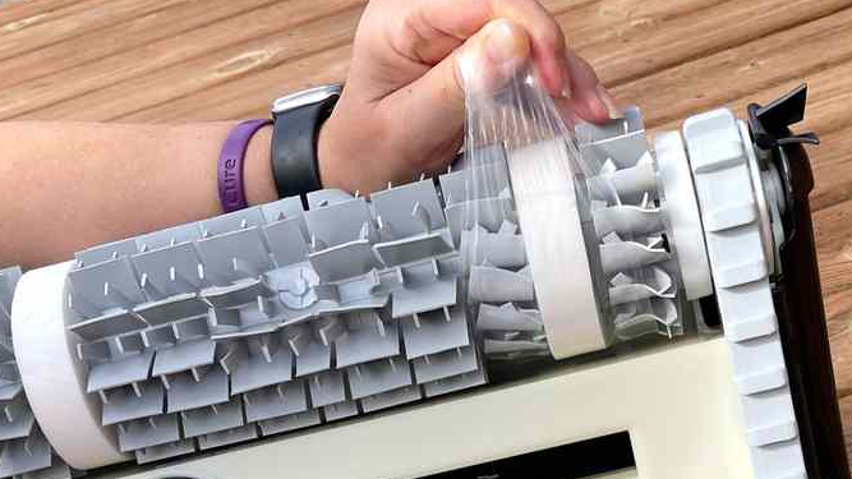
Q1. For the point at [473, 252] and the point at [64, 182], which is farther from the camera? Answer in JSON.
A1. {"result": "point at [64, 182]"}

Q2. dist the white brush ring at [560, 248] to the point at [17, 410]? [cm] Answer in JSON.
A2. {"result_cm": 24.4}

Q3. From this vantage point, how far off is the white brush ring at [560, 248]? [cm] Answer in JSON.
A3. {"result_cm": 100.1}

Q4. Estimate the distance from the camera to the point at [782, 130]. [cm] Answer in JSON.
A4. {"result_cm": 102.6}

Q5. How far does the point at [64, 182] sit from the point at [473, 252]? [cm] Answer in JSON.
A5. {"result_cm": 28.6}

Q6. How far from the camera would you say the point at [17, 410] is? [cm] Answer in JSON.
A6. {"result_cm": 105.5}

